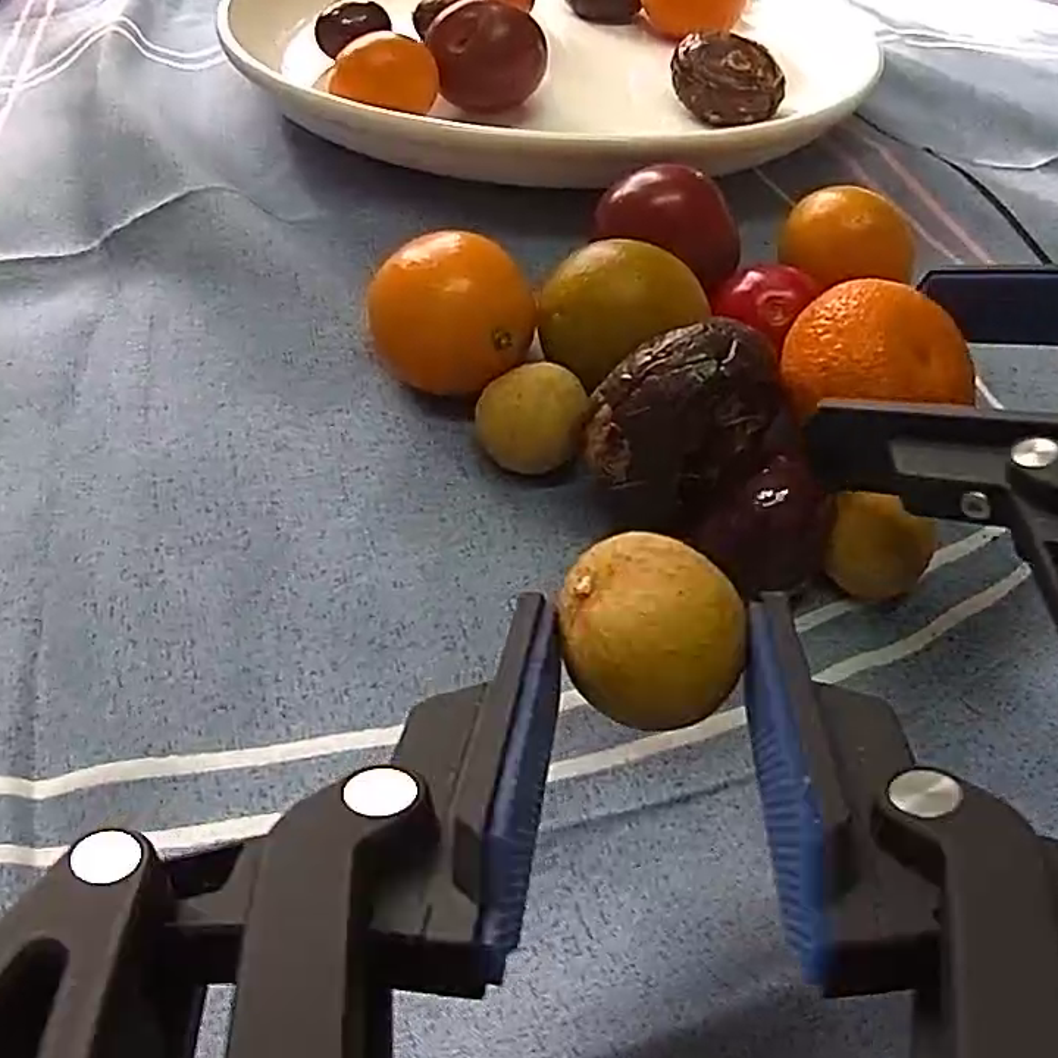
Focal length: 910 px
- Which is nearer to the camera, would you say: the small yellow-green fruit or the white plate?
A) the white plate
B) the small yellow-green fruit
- B
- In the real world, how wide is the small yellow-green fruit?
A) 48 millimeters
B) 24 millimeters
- B
